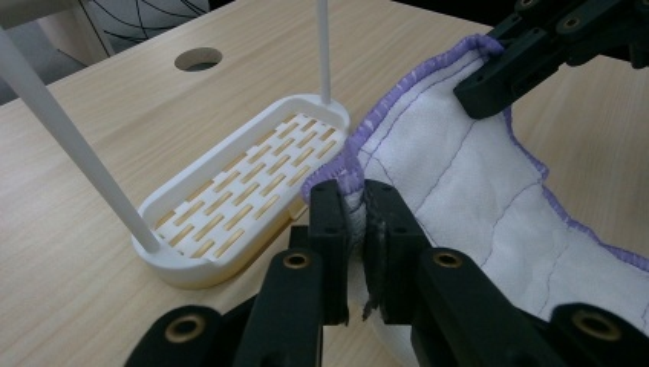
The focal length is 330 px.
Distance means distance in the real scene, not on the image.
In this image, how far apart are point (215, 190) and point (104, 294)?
83mm

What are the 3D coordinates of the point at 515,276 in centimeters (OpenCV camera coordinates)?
(8.7, 4.2, 14.8)

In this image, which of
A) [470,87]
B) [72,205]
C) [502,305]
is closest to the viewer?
[502,305]

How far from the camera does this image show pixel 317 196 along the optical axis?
9.3cm

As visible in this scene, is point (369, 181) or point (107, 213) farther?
point (107, 213)

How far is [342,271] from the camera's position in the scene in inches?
2.97

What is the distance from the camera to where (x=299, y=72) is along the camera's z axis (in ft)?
1.081

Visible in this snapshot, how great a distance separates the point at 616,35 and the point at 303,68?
256 mm

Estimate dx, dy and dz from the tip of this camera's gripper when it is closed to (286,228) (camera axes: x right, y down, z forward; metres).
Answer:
(-0.033, 0.022, 0.097)

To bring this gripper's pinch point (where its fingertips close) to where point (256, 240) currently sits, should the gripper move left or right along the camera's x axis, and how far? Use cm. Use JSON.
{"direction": "left", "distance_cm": 4.9}

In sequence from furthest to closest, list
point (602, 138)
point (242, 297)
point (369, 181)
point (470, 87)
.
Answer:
point (602, 138) > point (242, 297) > point (470, 87) > point (369, 181)

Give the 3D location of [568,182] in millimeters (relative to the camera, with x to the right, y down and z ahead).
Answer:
(174, 0, 232)

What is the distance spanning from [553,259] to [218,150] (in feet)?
0.667

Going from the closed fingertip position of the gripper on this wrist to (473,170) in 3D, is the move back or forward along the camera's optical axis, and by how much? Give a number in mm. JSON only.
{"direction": "forward", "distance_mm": 40}

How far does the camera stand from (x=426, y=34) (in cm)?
38.1

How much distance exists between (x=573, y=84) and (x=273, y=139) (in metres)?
0.286

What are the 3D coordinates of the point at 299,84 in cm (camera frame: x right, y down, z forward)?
(-2.2, -9.3, 31.5)

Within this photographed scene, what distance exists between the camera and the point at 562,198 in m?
0.224

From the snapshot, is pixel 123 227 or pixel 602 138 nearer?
pixel 123 227

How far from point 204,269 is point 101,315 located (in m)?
0.062

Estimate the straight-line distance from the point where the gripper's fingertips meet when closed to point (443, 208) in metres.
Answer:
0.040

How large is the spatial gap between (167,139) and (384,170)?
215 mm

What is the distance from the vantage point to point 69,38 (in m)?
1.427

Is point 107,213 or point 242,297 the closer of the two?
point 242,297

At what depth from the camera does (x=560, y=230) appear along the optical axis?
0.590ft

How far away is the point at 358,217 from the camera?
0.092 meters

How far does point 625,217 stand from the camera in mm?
213
